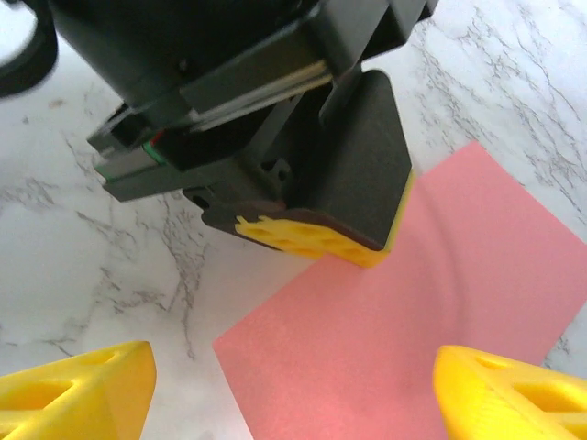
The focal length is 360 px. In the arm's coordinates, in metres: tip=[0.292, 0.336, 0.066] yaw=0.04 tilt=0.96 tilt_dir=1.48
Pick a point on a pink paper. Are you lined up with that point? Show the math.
Pink paper: pixel (331, 361)
Where the gripper would land if lowered straight down: (270, 383)
Error right in the picture: about 0.024 m
Error up in the picture: about 0.009 m
Picture right, in the arm's axes = (cos(yaw), sin(yaw)) = (cos(0.04), sin(0.04)) = (0.999, 0.040)
Picture up, in the arm's axes = (-sin(yaw), cos(yaw)) = (-0.040, 0.999)
Move = error right * picture right + error up * picture up = 0.024 * (0.999, 0.040) + 0.009 * (-0.040, 0.999) = (0.024, 0.010) m
New position = tip + move = (0.292, 0.336) + (0.024, 0.010) = (0.316, 0.346) m
Distance to move = sqrt(0.024^2 + 0.010^2) = 0.026 m
Lined up (within 0.02 m)? 0.026 >= 0.02, so no
